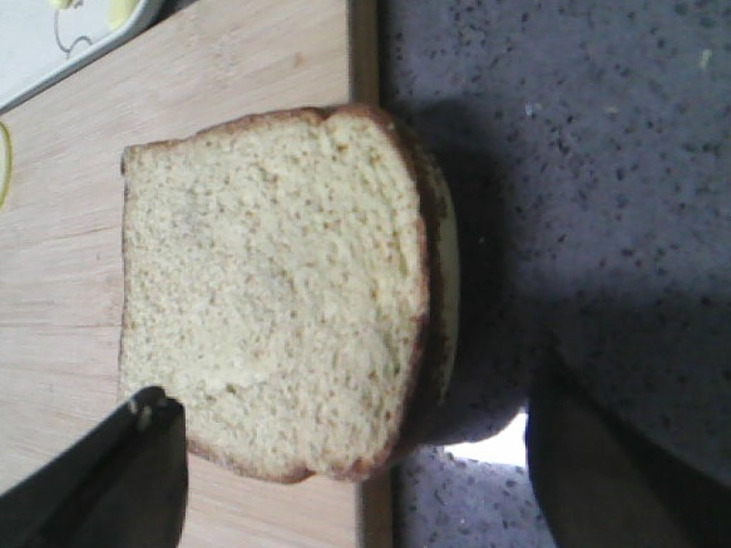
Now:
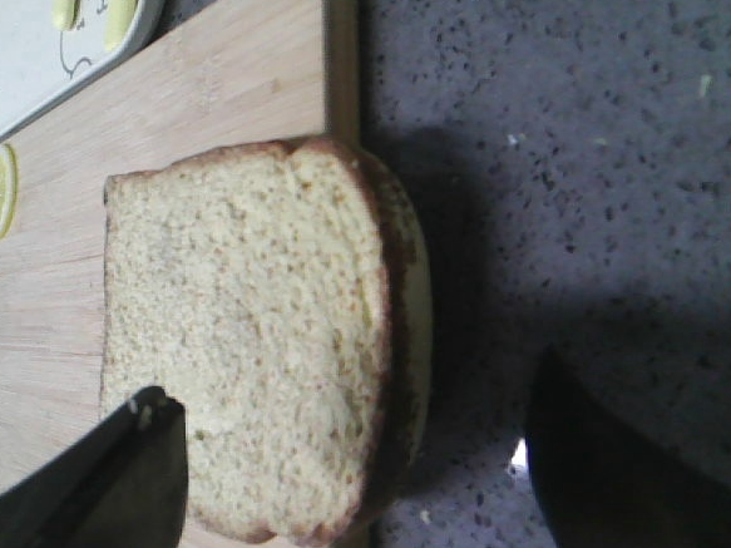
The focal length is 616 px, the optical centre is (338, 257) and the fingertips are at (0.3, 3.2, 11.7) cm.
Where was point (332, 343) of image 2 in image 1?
[369, 292]
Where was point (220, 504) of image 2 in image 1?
[254, 450]
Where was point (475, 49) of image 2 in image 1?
[492, 27]
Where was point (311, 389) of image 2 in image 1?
[348, 336]
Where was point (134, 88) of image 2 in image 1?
[144, 64]
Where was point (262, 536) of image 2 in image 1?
[298, 475]
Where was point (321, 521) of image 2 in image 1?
[360, 455]
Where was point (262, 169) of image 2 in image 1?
[295, 134]
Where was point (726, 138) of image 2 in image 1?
[725, 105]
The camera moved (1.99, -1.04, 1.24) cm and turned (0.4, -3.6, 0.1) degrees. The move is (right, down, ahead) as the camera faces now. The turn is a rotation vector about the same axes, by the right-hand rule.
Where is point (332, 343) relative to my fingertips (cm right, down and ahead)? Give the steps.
In image 1: (369, 292)
Lens distortion: small
Without the rotation = (369, 292) rotated by (-0.4, 3.6, -0.1) degrees = (408, 296)
Disparity in x = 408 - 332 = 76 px
Pixels from centre = 408 - 338 = 70 px
Depth = (focal length * move right - pixels from centre * move ahead) / disparity = (616 * 1.99 - 70 * 1.24) / 76 = (1225.84 - 86.8) / 76 = 1139.04 / 76 = 15.0 cm
Right of the camera = (x - centre x) * depth / focal length = (332 - 338) * 15.0 / 616 = -0.1 cm
Down from the camera = (y - centre y) * depth / focal length = (343 - 257) * 15.0 / 616 = 2.1 cm
From the fingertips = (right, down, depth) - fingertips = (-0.1, 2.1, 15.0) - (0.3, 3.2, 11.7) = (-0.4, -1.1, 3.3) cm
Would the fingertips close on that exact spot? no
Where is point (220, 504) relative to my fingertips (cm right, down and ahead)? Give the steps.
In image 1: (254, 450)
Lens distortion: small
Without the rotation = (254, 450) rotated by (-0.4, 3.6, -0.1) degrees = (293, 454)
Disparity in x = 293 - 220 = 73 px
Pixels from centre = 293 - 338 = -45 px
Depth = (focal length * move right - pixels from centre * move ahead) / disparity = (616 * 1.99 - (-45) * 1.24) / 73 = (1225.84 - (-55.8)) / 73 = 1281.64 / 73 = 17.6 cm
Right of the camera = (x - centre x) * depth / focal length = (220 - 338) * 17.6 / 616 = -3.4 cm
Down from the camera = (y - centre y) * depth / focal length = (504 - 257) * 17.6 / 616 = 7.1 cm
From the fingertips = (right, down, depth) - fingertips = (-3.4, 7.1, 17.6) - (0.3, 3.2, 11.7) = (-3.7, 3.9, 5.9) cm
Would the fingertips close on that exact spot? no
